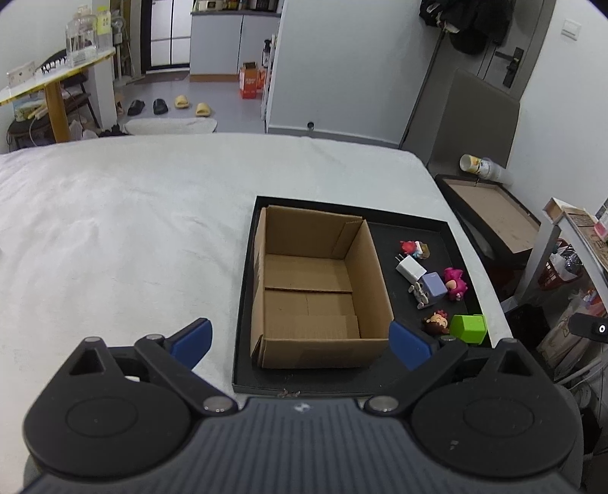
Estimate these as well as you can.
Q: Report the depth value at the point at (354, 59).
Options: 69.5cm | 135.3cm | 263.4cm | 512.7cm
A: 135.3cm
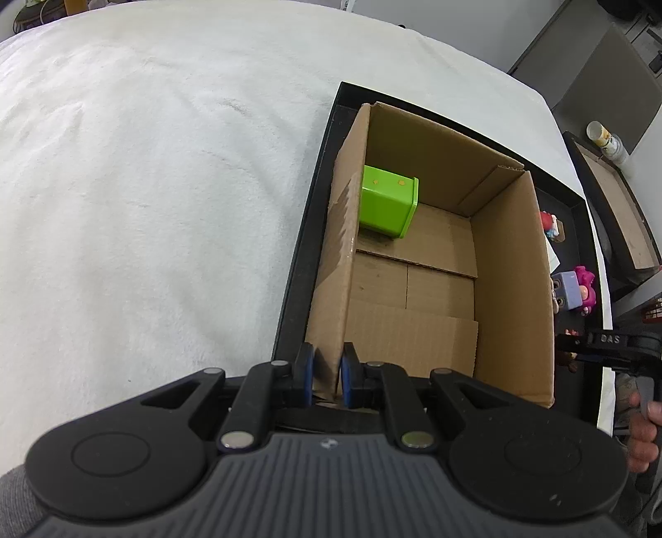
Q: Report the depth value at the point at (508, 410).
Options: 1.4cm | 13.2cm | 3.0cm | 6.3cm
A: 6.3cm
